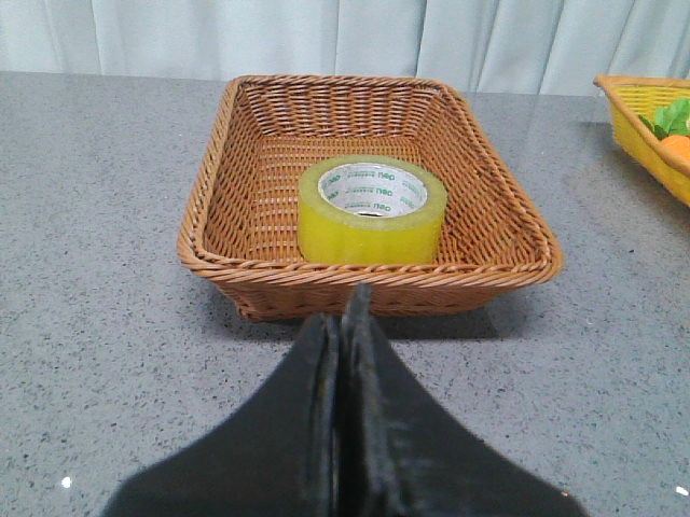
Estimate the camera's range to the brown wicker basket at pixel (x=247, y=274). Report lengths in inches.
Roughly 11.7in.
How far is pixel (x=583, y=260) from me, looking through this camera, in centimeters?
44.7cm or so.
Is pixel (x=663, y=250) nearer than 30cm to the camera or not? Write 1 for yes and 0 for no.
0
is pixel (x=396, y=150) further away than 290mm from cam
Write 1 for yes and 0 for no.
1
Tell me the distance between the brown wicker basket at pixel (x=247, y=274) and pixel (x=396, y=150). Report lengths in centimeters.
Estimated: 31.7cm.
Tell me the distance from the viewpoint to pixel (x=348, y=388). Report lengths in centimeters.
Close to 9.7cm.
